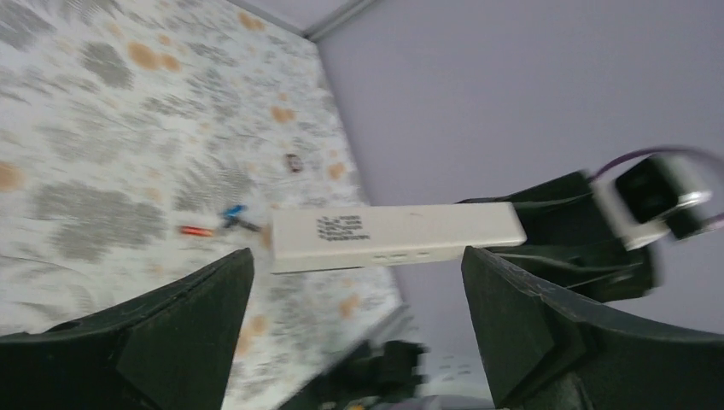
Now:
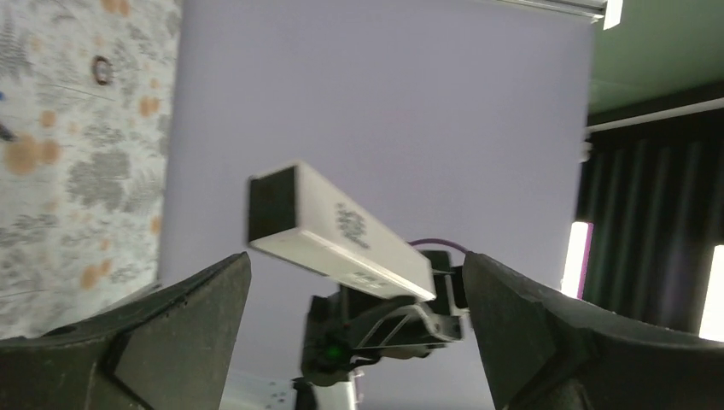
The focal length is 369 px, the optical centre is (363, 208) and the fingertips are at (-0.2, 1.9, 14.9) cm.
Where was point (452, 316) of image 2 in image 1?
[614, 239]
